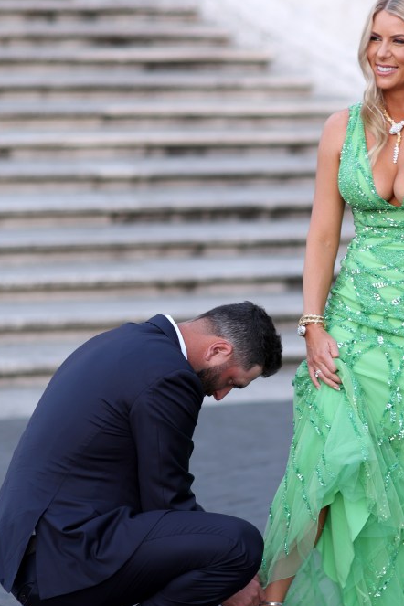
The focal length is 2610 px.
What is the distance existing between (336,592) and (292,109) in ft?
47.4

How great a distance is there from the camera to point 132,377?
7.07 meters

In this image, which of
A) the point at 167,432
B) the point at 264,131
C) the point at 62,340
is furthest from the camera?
the point at 264,131

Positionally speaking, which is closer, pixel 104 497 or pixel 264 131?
pixel 104 497

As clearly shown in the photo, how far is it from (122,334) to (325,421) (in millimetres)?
713

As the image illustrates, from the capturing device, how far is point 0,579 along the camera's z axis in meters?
7.19

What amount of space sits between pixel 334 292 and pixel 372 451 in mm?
717

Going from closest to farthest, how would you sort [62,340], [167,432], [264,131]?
1. [167,432]
2. [62,340]
3. [264,131]

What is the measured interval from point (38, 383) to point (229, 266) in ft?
9.13

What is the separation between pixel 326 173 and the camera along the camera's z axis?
7903mm

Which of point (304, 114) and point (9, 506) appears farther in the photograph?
point (304, 114)

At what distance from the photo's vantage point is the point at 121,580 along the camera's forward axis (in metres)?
7.11

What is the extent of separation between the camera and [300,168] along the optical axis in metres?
20.7

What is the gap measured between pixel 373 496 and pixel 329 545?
0.33m

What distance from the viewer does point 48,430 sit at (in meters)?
7.26

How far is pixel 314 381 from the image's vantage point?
7.86 metres

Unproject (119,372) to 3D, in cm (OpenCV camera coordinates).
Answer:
(-23, 19, 713)

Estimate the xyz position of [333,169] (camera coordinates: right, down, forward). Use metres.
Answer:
(0.40, -0.40, 7.87)

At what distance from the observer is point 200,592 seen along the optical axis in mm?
7191

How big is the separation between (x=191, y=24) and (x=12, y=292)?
25.3ft

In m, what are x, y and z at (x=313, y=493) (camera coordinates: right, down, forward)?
(0.32, 0.55, 7.57)

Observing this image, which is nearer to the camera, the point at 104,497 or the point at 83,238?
the point at 104,497

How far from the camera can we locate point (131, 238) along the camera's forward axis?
61.5 ft
